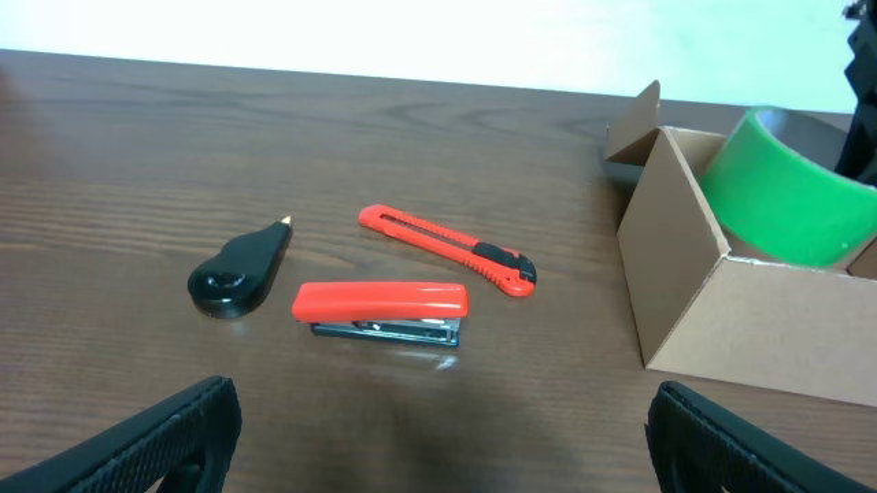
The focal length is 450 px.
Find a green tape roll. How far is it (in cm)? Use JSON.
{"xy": [796, 210], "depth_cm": 23.2}
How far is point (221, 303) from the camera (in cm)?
27.4
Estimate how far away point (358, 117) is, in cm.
49.6
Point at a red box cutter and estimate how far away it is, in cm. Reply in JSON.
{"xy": [500, 264], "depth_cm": 31.9}
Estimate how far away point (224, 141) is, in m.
0.439
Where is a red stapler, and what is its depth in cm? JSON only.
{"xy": [385, 310], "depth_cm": 25.6}
